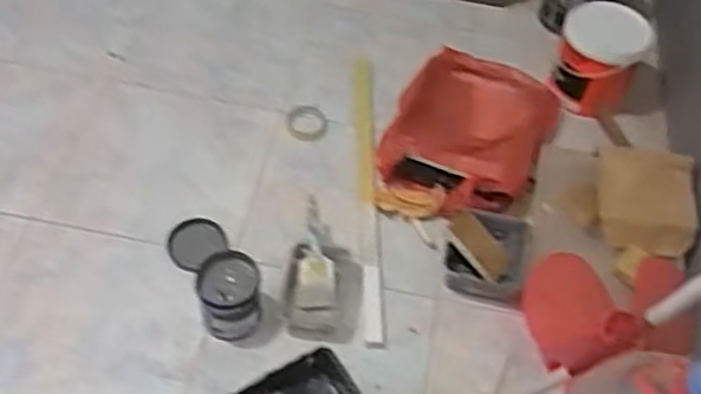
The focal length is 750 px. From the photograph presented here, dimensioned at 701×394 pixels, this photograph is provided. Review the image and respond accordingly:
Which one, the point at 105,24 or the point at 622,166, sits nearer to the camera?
the point at 622,166

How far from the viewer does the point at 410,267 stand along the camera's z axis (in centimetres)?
146.5

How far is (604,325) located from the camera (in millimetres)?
1309

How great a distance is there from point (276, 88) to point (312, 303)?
1.908 ft

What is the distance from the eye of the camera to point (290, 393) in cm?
125.3

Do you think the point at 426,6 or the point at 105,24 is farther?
the point at 426,6

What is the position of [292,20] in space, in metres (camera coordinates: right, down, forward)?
(-0.148, -0.450, 1.928)

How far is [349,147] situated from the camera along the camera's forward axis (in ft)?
5.362

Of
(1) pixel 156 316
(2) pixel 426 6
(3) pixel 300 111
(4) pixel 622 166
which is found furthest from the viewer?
(2) pixel 426 6

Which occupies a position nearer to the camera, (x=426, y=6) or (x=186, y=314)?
(x=186, y=314)

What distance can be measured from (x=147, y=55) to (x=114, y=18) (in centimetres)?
16.3

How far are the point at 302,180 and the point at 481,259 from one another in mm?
417

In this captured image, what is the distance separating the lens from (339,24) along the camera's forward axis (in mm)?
1906

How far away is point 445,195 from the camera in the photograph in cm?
151.0

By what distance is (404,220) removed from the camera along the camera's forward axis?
5.023 feet

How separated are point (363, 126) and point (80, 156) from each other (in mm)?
604

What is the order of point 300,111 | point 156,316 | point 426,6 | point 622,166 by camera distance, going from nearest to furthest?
point 156,316 < point 622,166 < point 300,111 < point 426,6

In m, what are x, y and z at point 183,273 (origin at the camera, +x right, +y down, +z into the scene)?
(-0.315, 0.145, 1.425)

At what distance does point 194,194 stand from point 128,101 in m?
0.330

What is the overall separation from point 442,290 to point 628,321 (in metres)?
0.333

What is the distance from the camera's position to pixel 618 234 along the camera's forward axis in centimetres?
146.2

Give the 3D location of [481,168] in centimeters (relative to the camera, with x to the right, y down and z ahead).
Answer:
(27.1, -5.9, 155.4)

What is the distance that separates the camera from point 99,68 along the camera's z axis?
1.755 metres
